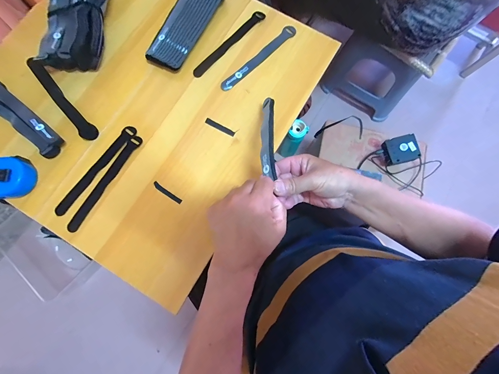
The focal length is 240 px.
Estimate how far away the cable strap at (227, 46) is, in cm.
49.4
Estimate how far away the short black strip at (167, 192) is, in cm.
43.0
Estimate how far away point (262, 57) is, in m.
0.480
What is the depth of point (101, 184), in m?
0.429
